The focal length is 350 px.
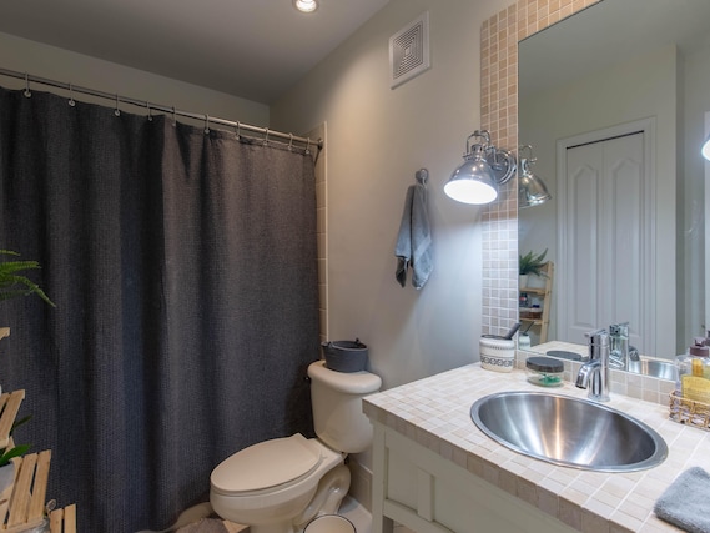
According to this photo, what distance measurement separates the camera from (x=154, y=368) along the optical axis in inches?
60.5

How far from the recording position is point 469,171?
106 centimetres

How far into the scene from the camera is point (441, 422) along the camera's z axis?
0.79 metres

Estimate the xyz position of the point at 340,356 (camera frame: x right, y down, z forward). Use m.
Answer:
(-0.07, 0.43, 1.66)

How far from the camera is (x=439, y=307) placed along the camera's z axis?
4.50ft

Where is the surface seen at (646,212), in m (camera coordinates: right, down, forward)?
(0.75, -0.14, 0.91)

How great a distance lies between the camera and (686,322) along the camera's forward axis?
0.85 metres

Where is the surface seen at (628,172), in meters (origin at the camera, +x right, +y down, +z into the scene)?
(0.73, -0.25, 0.95)

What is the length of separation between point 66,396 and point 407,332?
1.39 metres

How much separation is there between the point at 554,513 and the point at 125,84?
2599 mm

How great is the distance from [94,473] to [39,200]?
1105 millimetres

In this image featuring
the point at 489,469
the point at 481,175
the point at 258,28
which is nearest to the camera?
the point at 489,469

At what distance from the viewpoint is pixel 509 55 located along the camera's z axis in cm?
113

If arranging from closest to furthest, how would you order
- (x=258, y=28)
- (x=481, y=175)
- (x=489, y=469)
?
(x=489, y=469) → (x=481, y=175) → (x=258, y=28)

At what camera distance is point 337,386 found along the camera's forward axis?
5.17ft

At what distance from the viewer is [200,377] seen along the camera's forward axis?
5.41 feet

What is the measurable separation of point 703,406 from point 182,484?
186 centimetres

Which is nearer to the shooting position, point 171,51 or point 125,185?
point 125,185

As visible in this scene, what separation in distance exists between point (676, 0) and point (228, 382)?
2019 mm

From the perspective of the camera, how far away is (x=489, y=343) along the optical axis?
110cm

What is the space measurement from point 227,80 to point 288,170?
2.59ft

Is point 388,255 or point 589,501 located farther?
point 388,255
